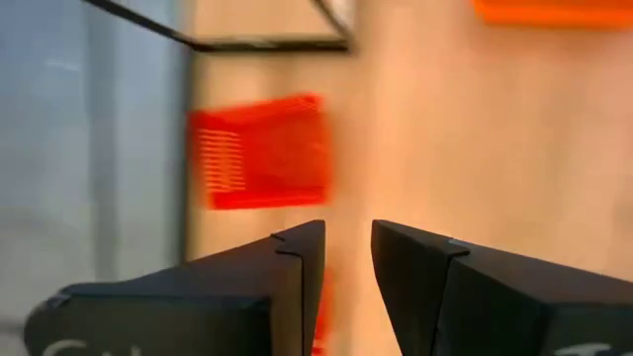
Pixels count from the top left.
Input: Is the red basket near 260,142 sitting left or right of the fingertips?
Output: left
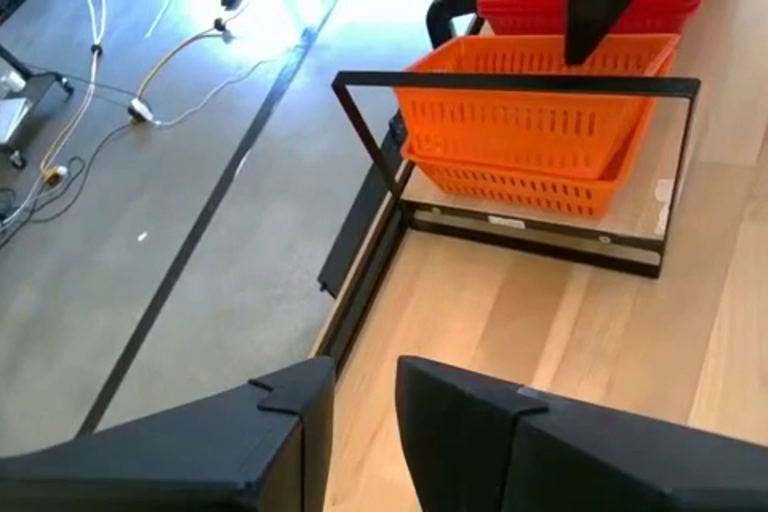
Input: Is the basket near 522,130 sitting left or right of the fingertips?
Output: right
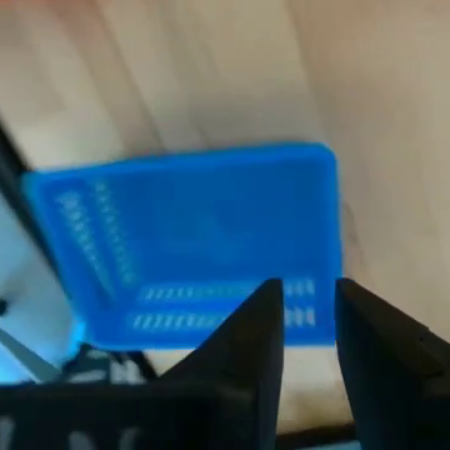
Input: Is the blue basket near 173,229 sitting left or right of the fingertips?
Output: left
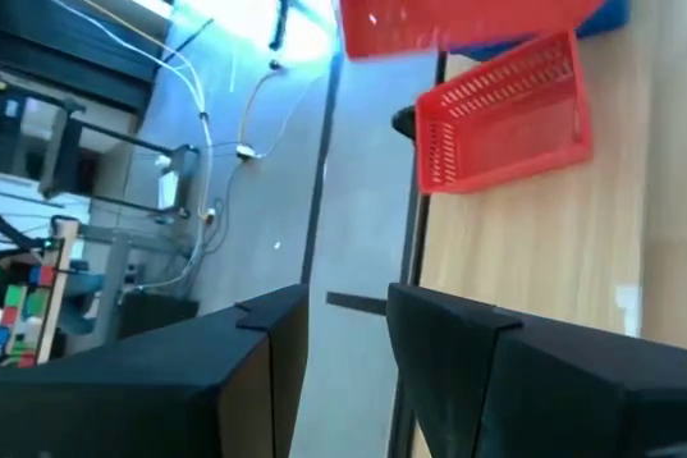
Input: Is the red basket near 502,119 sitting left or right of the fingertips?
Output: right
